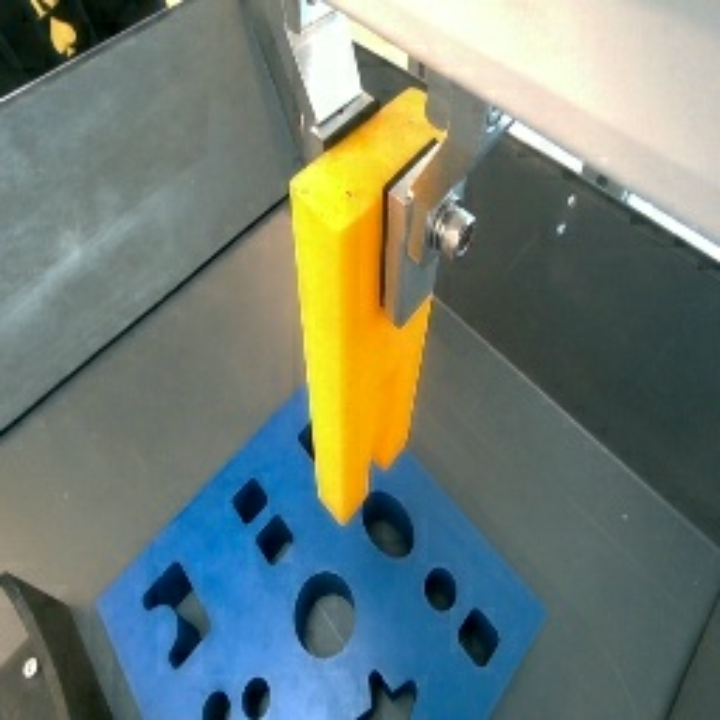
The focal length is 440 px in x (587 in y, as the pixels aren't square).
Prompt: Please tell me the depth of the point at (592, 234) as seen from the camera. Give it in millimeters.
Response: The camera is 349 mm from the point at (592, 234).

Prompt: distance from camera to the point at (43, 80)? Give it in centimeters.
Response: It's about 45.1 cm away.

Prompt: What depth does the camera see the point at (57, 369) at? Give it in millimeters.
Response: Close to 461 mm.

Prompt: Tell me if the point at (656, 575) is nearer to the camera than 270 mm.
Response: No.

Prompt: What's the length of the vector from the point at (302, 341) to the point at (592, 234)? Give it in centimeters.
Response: They're about 28.2 cm apart.

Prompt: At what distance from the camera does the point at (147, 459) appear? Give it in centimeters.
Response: Looks like 42.1 cm.

